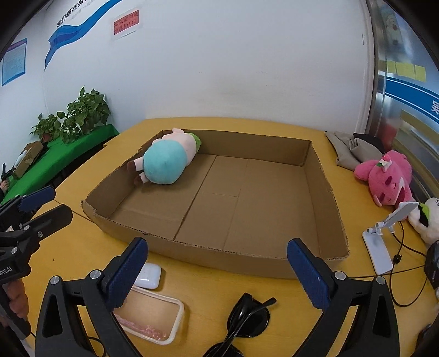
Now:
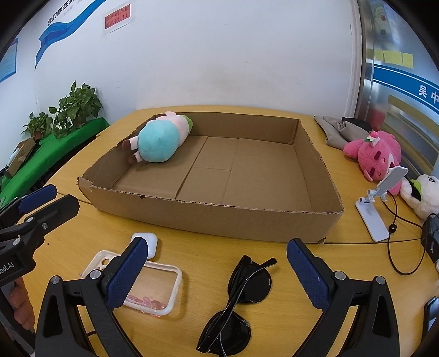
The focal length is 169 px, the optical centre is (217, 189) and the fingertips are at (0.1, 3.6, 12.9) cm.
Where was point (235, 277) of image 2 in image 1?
[235, 312]
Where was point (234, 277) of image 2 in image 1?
[234, 312]
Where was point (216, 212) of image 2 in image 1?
[219, 255]
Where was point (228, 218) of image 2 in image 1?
[231, 259]
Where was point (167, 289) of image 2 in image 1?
[170, 319]
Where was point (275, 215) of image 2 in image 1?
[278, 262]
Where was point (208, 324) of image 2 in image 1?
[206, 353]
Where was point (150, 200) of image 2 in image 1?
[153, 237]
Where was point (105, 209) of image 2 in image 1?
[108, 232]
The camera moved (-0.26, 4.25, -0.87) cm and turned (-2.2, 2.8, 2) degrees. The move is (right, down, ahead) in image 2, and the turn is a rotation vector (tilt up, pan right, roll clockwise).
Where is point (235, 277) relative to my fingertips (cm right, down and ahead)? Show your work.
Same point in image 1: (235, 312)
Lens distortion: too large to triangulate
Depth ≈ 18.8 cm
Right of the camera ≈ 2.3 cm
Down from the camera ≈ 10.8 cm
From the fingertips = (right, down, depth) − fingertips = (2.3, 10.8, 18.8) − (0.1, 3.6, 12.9) = (2.2, 7.2, 5.9) cm
Would the fingertips close on that exact spot? no
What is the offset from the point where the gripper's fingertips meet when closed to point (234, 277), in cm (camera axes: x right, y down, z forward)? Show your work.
Same point in image 1: (234, 312)
Lens distortion: too large to triangulate
Depth ≈ 19.0 cm
Right of the camera ≈ 2.2 cm
Down from the camera ≈ 10.9 cm
From the fingertips = (right, down, depth) − fingertips = (2.2, 10.9, 19.0) − (0.1, 3.6, 12.9) = (2.1, 7.3, 6.1) cm
Would the fingertips close on that exact spot? no
